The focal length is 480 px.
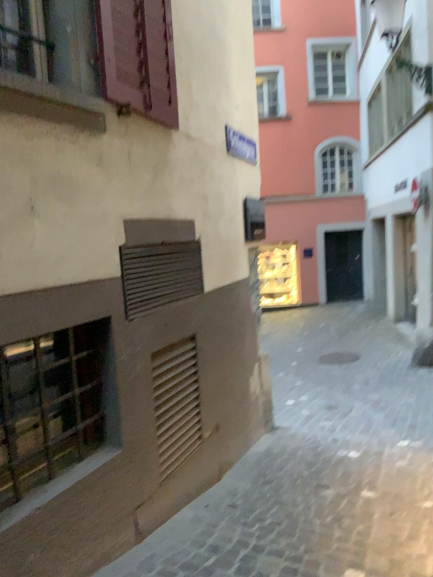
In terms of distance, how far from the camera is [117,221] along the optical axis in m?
2.39

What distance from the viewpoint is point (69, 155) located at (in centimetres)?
210

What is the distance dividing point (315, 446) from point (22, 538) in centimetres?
276

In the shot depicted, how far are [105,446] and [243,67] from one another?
3.34 meters

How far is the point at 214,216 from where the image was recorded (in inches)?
138

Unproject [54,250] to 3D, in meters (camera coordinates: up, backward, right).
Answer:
(0.13, -2.02, -0.68)

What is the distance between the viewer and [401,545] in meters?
2.51

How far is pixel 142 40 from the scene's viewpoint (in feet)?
8.29

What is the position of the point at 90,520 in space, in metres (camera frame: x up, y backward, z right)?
(-1.08, -2.17, -0.57)

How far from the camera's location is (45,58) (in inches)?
88.0

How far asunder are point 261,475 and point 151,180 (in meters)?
2.18

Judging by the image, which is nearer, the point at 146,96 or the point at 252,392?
the point at 146,96

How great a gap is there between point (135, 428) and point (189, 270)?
3.48 ft

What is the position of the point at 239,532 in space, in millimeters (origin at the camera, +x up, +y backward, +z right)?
(-1351, -2588, 127)

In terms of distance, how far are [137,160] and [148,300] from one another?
754 mm

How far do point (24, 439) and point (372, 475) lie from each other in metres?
2.48

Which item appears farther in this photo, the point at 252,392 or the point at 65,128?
the point at 252,392

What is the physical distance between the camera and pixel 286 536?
8.38 feet

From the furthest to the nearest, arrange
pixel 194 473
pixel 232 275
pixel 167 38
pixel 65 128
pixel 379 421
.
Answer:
pixel 379 421
pixel 232 275
pixel 194 473
pixel 167 38
pixel 65 128

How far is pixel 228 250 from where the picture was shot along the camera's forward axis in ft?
12.3

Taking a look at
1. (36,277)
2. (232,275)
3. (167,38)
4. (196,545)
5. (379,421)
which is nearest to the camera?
(36,277)

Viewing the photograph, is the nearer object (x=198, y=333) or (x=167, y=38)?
(x=167, y=38)

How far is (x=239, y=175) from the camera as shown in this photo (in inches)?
159
